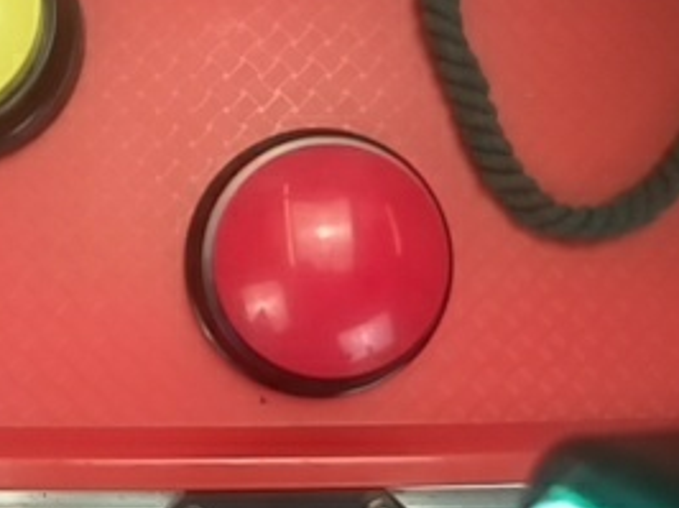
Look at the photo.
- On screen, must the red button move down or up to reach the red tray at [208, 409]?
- down
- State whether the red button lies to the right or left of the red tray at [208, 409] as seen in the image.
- right
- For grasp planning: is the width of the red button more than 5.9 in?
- no
